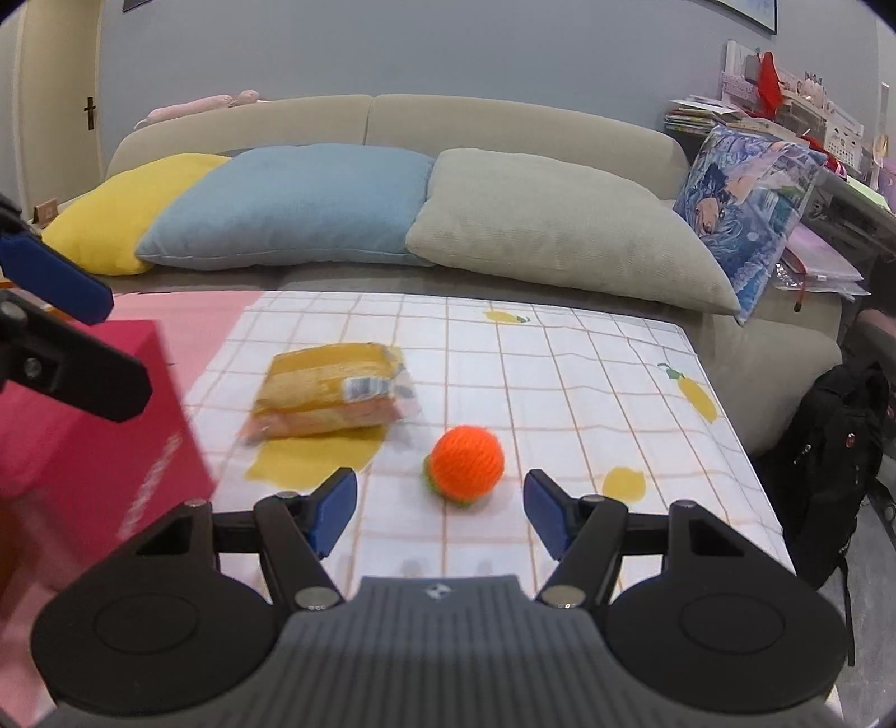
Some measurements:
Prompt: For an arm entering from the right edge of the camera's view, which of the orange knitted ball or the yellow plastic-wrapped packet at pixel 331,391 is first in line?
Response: The orange knitted ball.

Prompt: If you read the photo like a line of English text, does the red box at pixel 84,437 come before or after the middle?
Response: Before.

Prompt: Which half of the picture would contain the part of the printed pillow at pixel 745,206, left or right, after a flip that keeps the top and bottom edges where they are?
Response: Left.

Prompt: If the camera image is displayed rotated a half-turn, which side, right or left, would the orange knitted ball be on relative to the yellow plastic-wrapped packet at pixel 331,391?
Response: Left.

